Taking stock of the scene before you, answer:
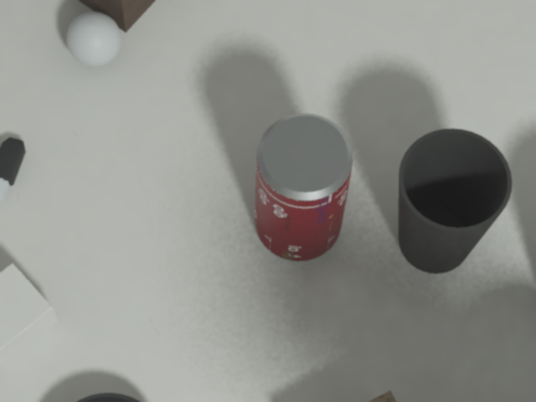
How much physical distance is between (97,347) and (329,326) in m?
0.17

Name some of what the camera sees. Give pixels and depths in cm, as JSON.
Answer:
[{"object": "can", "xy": [301, 186], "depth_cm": 94.4}]

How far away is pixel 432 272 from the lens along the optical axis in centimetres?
104.9

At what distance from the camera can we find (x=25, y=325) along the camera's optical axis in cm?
99.6

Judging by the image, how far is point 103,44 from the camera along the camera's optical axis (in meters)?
1.08

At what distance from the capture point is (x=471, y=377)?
1.02 meters

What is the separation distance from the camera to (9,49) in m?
1.12

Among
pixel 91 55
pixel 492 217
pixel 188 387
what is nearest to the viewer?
pixel 492 217

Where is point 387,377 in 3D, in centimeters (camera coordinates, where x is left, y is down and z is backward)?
(-8.7, 12.8, -101.8)

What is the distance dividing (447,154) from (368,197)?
3.75 inches

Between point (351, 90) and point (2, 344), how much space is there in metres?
0.34

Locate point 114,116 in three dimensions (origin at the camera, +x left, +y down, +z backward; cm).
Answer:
(12.1, -6.6, -109.8)

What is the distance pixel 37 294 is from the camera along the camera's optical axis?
1005mm

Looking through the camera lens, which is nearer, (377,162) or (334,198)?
(334,198)

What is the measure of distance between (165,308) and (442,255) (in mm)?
208

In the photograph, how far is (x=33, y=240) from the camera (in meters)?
1.05

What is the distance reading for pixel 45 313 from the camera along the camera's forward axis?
3.284 ft

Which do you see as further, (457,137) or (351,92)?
(351,92)
